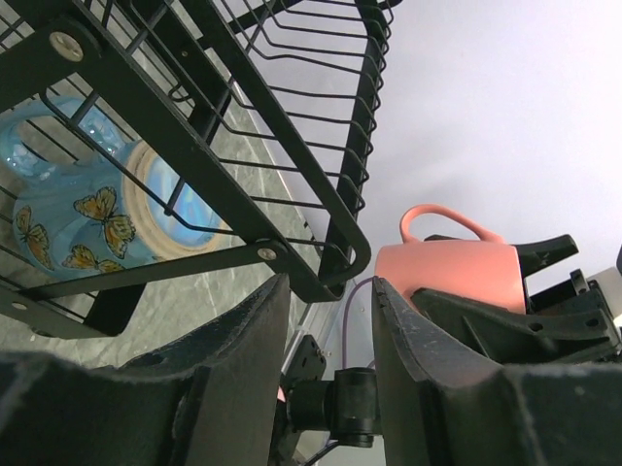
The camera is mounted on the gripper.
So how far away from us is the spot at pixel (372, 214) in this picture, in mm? 693 millimeters
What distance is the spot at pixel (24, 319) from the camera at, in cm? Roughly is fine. 29 centimeters
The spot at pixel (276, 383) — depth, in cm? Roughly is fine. 12 centimeters
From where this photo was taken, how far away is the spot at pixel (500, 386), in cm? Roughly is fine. 3 centimeters
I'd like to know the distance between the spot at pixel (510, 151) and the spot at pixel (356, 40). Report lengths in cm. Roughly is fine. 26 centimeters
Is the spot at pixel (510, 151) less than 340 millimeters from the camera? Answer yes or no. No
